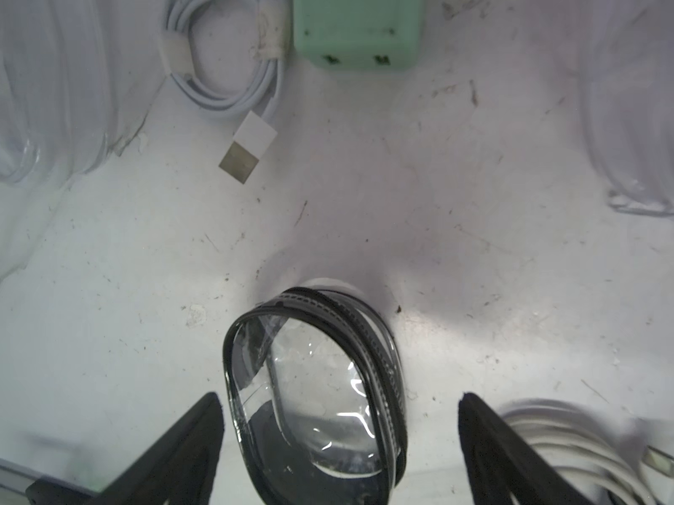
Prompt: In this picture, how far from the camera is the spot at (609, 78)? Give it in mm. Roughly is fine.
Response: Approximately 90 mm

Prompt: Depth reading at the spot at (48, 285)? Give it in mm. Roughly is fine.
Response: Approximately 207 mm

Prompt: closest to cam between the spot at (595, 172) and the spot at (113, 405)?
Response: The spot at (595, 172)

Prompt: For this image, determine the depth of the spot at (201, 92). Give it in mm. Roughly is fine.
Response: Approximately 130 mm

